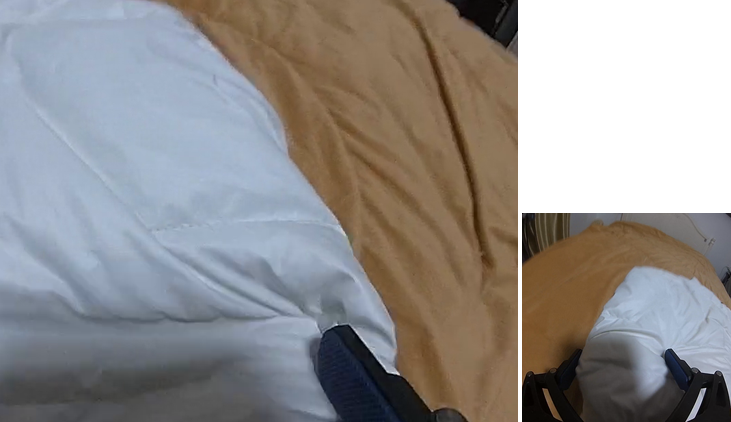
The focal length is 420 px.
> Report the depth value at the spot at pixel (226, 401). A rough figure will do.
~118 mm
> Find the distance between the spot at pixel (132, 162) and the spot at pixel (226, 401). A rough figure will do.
~87 mm
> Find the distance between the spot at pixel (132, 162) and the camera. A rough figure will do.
~145 mm
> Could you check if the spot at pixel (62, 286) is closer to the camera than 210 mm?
yes
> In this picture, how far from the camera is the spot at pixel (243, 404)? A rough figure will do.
~118 mm
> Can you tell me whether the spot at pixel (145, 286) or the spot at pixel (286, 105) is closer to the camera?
the spot at pixel (145, 286)
